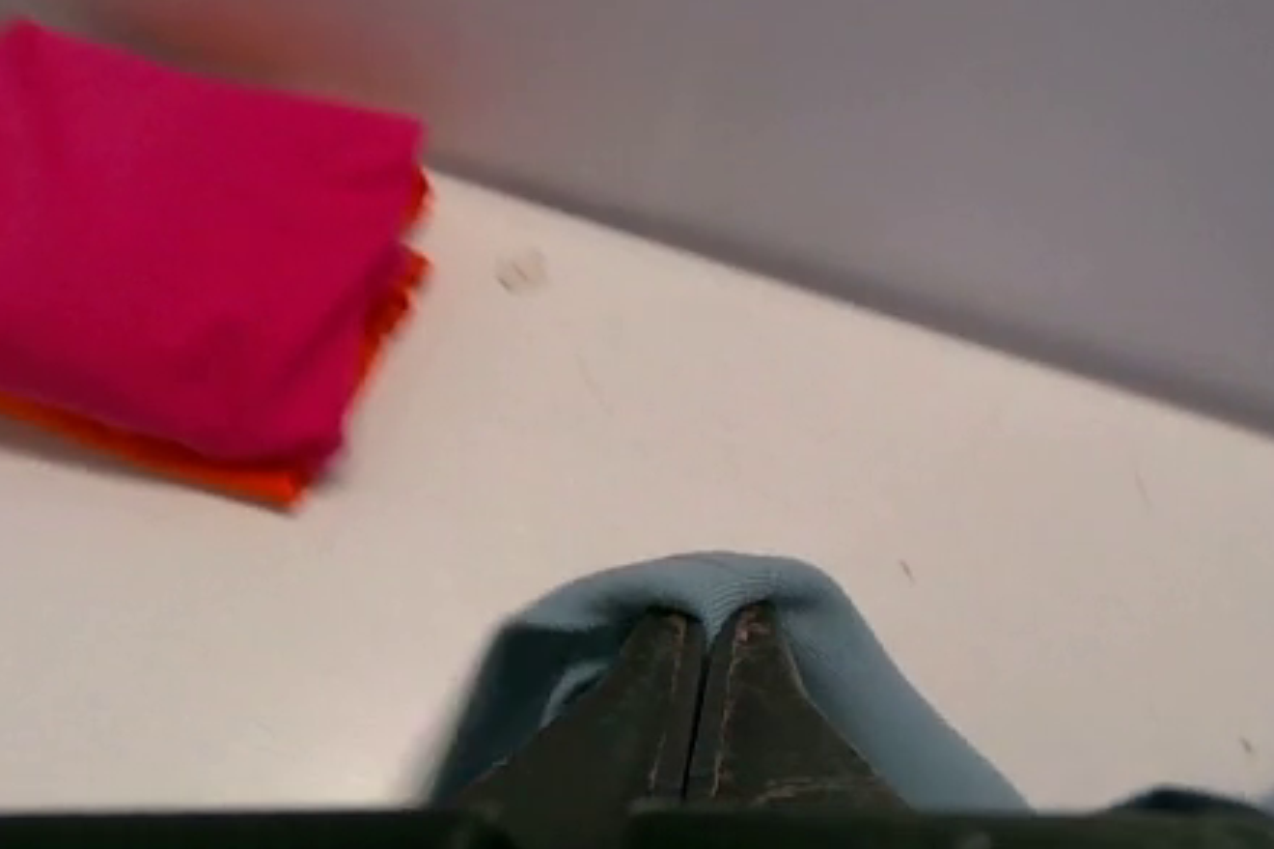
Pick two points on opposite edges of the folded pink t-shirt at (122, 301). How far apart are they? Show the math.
Physical size ≈ 17.6 cm
Edges: (79, 441), (193, 73)
Apparent size = sqrt((193 - 79)^2 + (441 - 73)^2) = 385 px
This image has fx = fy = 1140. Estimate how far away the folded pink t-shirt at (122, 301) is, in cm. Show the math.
Distance from the camera = focal length * physical size / apparent size = 1140 * 17.6 / 385 = 52.1 cm
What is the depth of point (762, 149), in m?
0.61
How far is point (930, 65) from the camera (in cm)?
55.4
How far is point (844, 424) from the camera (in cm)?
63.6
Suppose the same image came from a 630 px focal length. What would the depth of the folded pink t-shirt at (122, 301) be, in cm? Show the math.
Distance from the camera = focal length * physical size / apparent size = 630 * 17.6 / 385 = 28.8 cm
